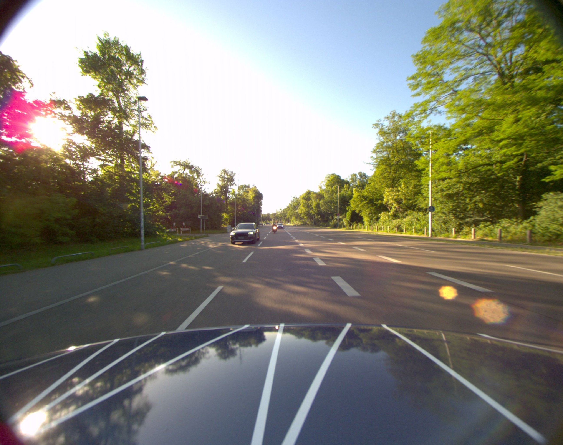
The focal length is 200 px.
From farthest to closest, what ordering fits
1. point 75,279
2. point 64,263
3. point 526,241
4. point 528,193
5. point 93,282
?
point 528,193 > point 526,241 > point 64,263 > point 75,279 > point 93,282

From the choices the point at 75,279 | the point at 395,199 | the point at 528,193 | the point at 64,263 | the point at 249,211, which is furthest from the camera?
the point at 249,211

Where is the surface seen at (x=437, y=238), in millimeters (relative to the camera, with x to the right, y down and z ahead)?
(12779, 1166, 16317)

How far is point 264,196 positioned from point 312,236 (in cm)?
6076

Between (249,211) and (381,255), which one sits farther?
(249,211)

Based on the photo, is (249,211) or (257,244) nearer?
(257,244)

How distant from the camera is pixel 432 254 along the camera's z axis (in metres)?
9.08

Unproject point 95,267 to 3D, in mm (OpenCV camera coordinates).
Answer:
(-8114, 1839, 8585)

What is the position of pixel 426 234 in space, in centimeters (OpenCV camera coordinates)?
(1433, 96, 1973)

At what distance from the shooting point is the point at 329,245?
13.3m

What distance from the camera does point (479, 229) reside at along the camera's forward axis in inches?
613

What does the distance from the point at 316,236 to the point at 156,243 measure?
15.6 meters

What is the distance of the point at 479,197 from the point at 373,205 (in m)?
18.4

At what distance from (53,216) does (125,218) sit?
9.96 meters

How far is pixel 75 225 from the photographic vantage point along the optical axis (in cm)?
1342

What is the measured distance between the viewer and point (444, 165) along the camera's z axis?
17.9 m

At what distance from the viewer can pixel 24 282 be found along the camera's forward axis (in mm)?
6435

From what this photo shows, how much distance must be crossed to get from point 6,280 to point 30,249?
22.9 feet

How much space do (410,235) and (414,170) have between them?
18.7 metres

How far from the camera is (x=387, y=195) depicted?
30064 millimetres

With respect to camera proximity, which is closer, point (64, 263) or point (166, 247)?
point (64, 263)

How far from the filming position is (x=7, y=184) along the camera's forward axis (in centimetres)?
976

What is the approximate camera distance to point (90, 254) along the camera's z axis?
11.5 meters
